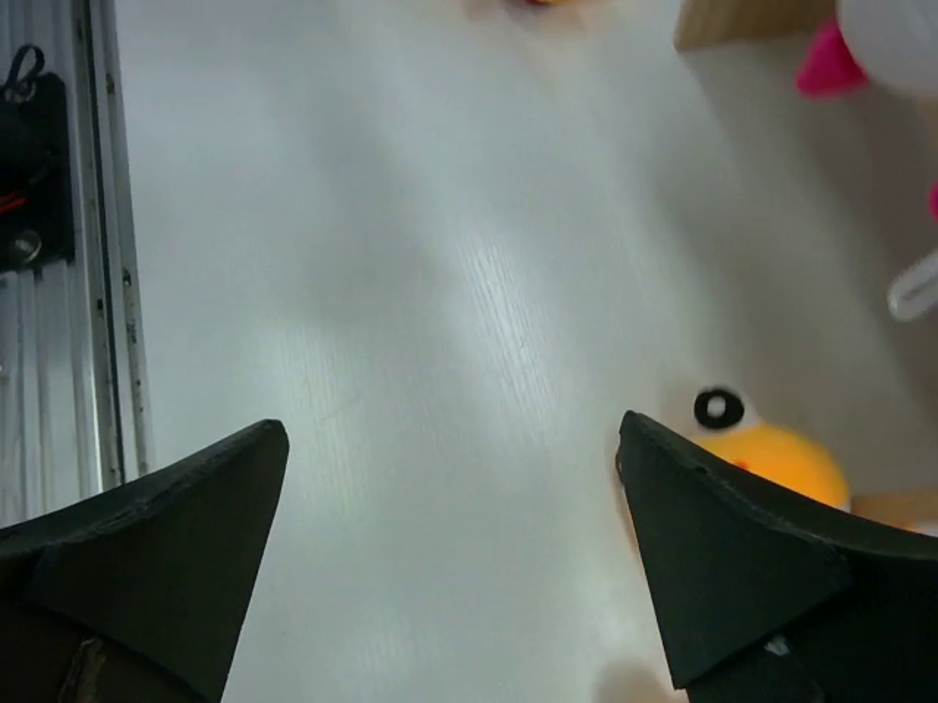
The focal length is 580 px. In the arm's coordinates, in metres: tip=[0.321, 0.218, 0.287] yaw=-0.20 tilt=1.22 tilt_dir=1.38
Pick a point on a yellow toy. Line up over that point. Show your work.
Yellow toy: at (784, 457)
Spot straight below the gripper: (486, 513)
Error right in the picture: about 0.167 m
Error up in the picture: about 0.020 m
Picture right, in the arm's axes = (cos(yaw), sin(yaw)) = (cos(-0.20), sin(-0.20)) = (0.980, -0.199)
Picture up, in the arm's axes = (-sin(yaw), cos(yaw)) = (0.199, 0.980)
Move = error right * picture right + error up * picture up = 0.167 * (0.980, -0.199) + 0.020 * (0.199, 0.980) = (0.168, -0.014) m
Goal = tip + move = (0.321, 0.218) + (0.168, -0.014) = (0.489, 0.204) m
Length of the move = sqrt(0.168^2 + (-0.014)^2) = 0.169 m
Lined up before moving (within 0.02 m)? 0.169 >= 0.02, so no
